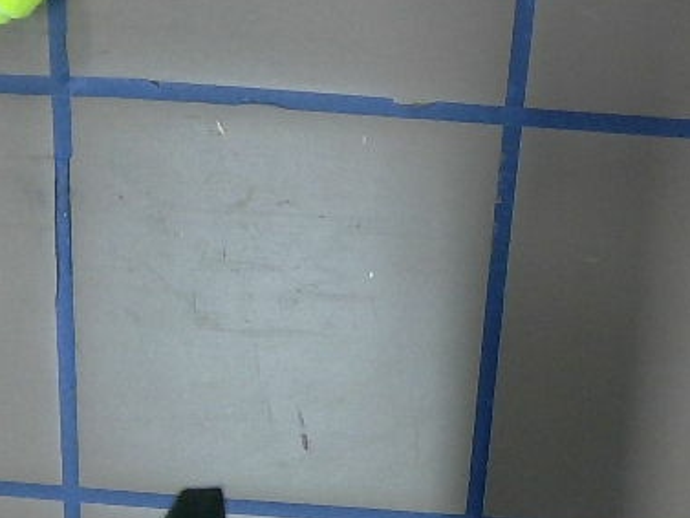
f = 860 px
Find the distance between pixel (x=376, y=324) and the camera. 18.7 inches
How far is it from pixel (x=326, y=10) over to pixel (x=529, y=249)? 6.4 inches
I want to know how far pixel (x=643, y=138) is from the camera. 17.3 inches
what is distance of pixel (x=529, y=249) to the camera 18.0 inches
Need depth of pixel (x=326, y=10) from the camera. 17.5 inches
